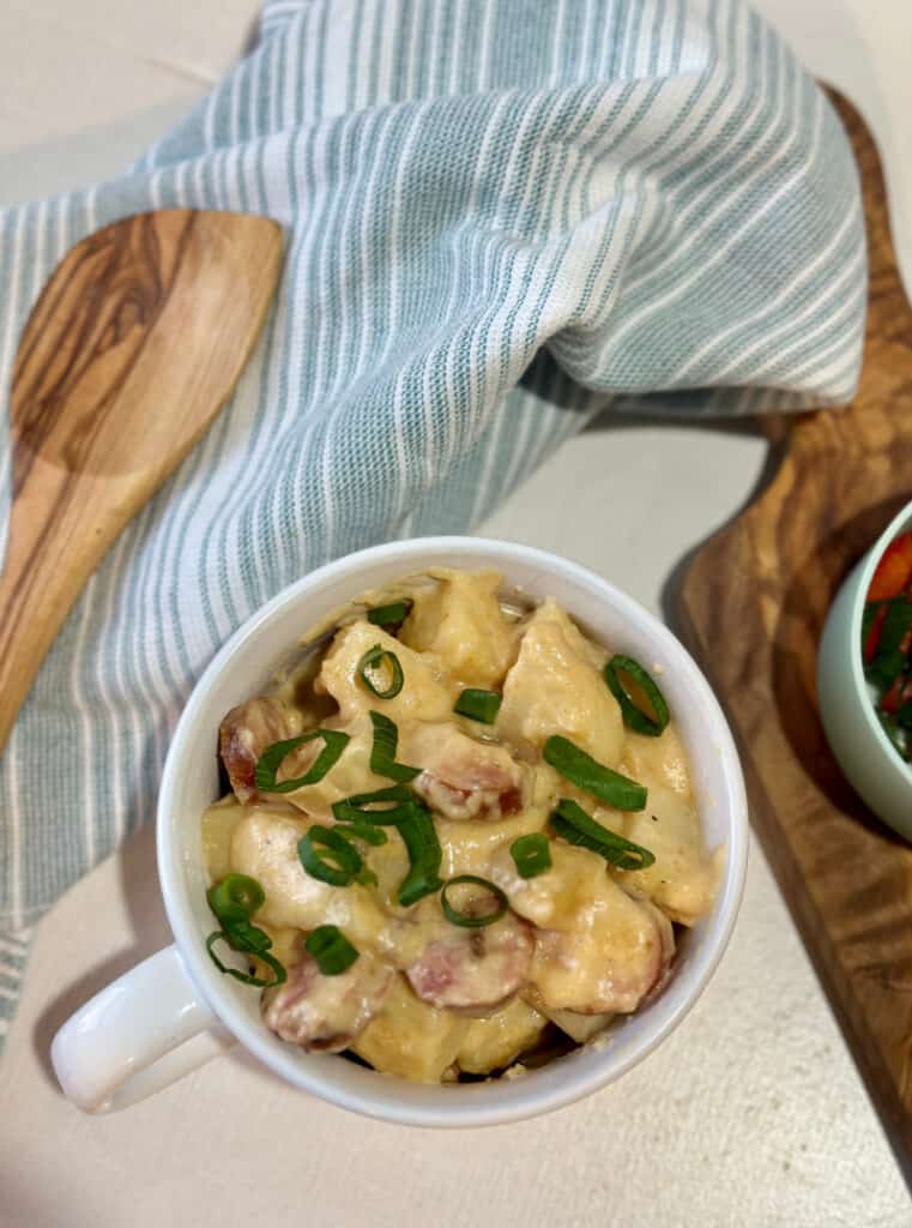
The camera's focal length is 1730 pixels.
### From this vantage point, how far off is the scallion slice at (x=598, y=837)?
12.2 inches

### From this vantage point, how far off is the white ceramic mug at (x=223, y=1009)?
12.0 inches

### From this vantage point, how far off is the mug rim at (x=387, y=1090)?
12.2 inches

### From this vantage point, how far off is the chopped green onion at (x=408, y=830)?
12.1 inches

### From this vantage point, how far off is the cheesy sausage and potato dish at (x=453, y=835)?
12.2 inches

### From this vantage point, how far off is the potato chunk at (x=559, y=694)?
12.5 inches

